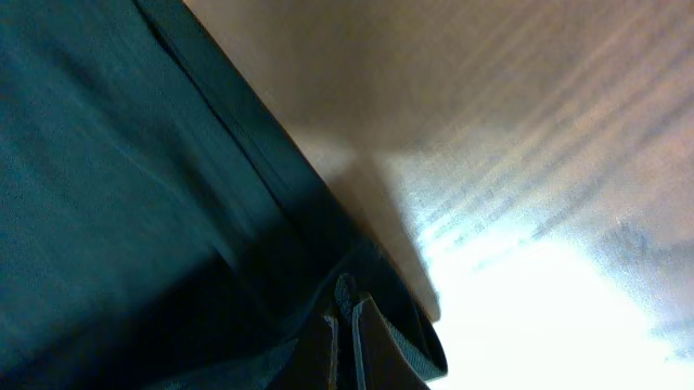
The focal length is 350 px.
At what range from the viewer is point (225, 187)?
0.518 feet

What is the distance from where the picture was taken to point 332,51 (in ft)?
0.448

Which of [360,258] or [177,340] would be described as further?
[177,340]

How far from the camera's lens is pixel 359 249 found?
155mm

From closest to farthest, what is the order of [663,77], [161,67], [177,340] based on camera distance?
[663,77] < [161,67] < [177,340]

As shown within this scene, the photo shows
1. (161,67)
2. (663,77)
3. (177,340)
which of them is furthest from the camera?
(177,340)

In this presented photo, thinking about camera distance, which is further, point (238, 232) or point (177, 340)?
point (177, 340)

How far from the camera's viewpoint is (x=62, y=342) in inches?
8.02

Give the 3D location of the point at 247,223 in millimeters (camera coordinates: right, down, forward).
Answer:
(-44, 14, 161)

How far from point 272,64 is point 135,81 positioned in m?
0.063

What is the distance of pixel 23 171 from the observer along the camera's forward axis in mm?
175

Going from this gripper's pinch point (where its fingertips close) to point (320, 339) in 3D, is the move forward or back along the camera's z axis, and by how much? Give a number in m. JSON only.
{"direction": "back", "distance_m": 0.023}

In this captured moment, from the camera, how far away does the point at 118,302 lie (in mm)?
189

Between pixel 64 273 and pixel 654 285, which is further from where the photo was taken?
pixel 64 273

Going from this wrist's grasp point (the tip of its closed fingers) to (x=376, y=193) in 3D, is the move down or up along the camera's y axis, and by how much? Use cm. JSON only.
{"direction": "up", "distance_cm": 3.5}

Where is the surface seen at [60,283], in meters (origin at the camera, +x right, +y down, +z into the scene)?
(-0.157, 0.050, 0.193)

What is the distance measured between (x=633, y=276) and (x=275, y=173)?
5.99 inches

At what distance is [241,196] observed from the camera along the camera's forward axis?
15.8cm

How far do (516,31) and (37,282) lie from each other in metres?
0.266

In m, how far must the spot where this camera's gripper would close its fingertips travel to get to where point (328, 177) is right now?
0.070

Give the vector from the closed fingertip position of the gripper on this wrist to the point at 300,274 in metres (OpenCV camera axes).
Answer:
(-0.020, 0.003, 0.068)

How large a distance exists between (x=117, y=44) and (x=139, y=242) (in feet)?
0.304

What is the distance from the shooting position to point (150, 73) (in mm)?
150

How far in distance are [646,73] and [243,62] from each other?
0.485 feet

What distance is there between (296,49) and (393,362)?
119 mm

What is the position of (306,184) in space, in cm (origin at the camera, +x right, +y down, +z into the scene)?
(-1.6, -0.4, 15.2)

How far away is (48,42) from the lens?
0.153 m
